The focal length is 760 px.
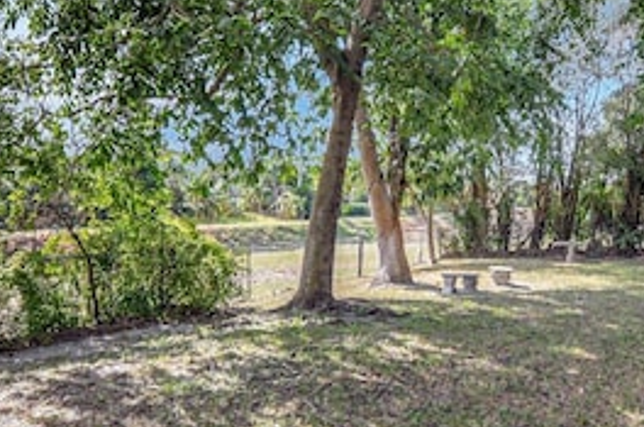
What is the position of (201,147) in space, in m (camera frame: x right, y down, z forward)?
(-1.29, -0.72, 8.24)

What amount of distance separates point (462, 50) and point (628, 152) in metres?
13.6

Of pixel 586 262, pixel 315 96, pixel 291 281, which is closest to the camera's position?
pixel 315 96

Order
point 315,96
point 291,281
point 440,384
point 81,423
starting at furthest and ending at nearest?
point 291,281, point 315,96, point 440,384, point 81,423

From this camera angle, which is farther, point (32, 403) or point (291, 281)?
point (291, 281)

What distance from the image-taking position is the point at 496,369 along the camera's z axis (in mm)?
6882

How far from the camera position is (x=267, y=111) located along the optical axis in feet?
28.6

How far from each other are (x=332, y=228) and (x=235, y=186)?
5.07ft

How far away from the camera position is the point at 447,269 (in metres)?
17.4

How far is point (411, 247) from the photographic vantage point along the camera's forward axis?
2380 cm

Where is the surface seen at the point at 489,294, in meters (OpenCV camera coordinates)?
(2.82, 1.34, 12.62)

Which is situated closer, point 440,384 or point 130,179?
point 440,384

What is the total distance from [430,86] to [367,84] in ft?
4.17

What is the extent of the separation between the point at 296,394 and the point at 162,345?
2.51 meters

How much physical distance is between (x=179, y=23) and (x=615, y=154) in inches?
625

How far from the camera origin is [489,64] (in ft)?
29.7

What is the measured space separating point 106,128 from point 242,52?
1549 mm

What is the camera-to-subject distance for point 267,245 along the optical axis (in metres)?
19.7

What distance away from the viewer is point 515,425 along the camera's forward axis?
5.18m

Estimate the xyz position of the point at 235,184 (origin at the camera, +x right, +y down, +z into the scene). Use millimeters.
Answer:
(-1053, -365, 9373)

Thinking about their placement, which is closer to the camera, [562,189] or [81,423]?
[81,423]

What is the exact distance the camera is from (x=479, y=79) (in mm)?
8762

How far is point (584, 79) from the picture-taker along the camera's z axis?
63.7ft
